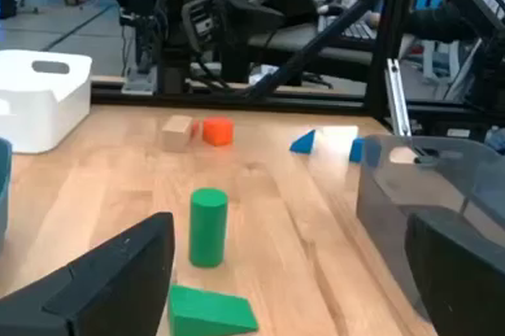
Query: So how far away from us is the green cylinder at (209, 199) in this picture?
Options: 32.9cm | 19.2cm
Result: 32.9cm
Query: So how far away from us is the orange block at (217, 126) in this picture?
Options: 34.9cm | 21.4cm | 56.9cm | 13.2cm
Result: 56.9cm
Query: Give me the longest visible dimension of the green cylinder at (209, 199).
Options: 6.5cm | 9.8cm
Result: 6.5cm
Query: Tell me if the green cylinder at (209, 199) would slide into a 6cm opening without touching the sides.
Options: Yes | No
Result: Yes
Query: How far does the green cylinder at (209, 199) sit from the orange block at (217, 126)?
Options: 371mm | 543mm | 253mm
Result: 253mm
